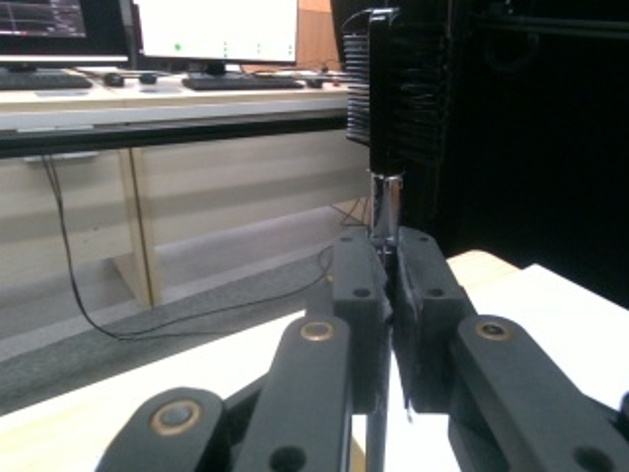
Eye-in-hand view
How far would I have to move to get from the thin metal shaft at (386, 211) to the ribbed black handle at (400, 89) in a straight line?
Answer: roughly 2.7 centimetres
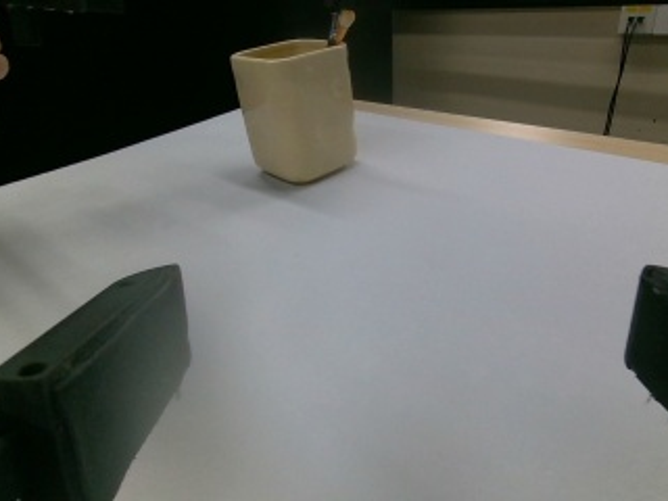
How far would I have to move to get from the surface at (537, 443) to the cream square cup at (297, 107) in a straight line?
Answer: roughly 30.2 centimetres
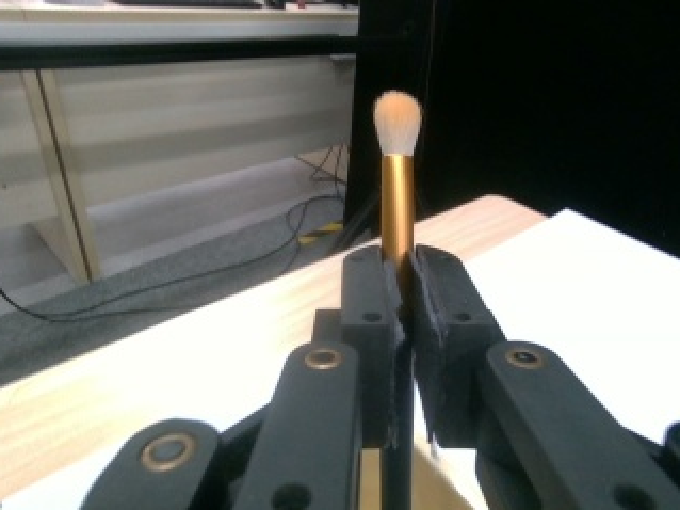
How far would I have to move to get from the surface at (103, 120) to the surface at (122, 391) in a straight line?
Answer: roughly 113.2 centimetres
